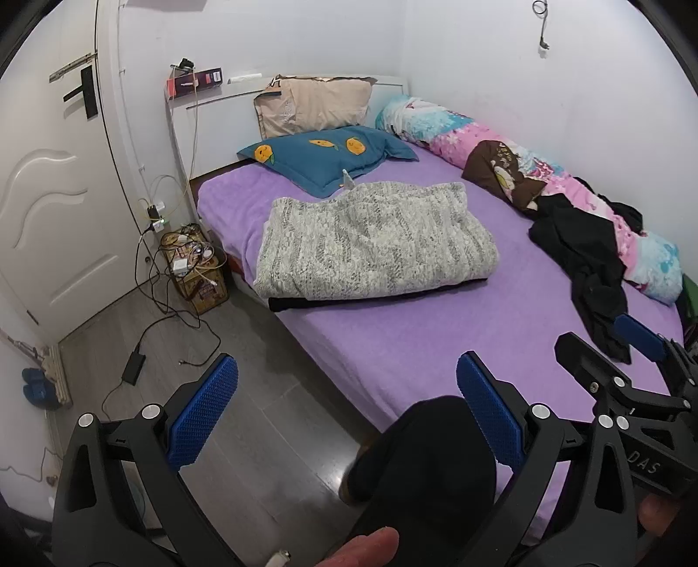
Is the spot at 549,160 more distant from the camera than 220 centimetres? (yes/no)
No.
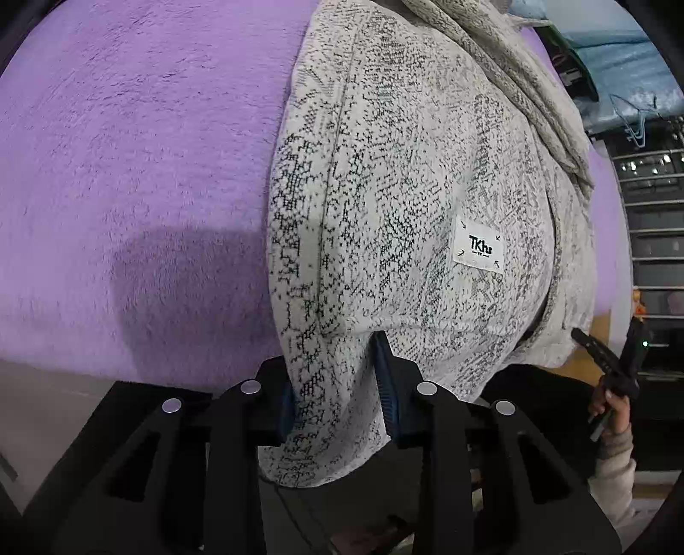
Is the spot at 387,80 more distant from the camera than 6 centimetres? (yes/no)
Yes.
